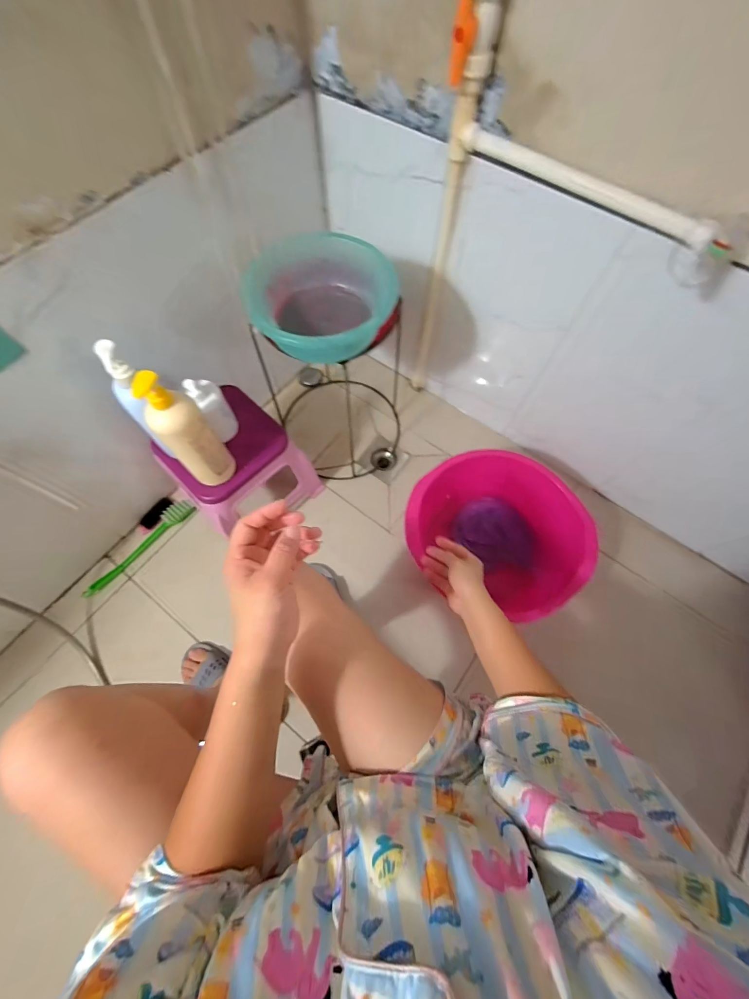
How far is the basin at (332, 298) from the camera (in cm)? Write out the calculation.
Endpoints: (243, 298), (401, 298)
True size ≈ 28.3 cm
Apparent size = 401 - 243 = 158 px
Focal length ≈ 370 px
Distance = focal length * true size / apparent size = 370 * 28.3 / 158 = 66.3 cm
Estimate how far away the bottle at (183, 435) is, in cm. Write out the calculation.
Endpoints: (139, 370), (221, 484)
True size ≈ 24.8 cm
Apparent size = sqrt((221 - 139)^2 + (484 - 370)^2) = 140 px
Distance = focal length * true size / apparent size = 370 * 24.8 / 140 = 65.5 cm
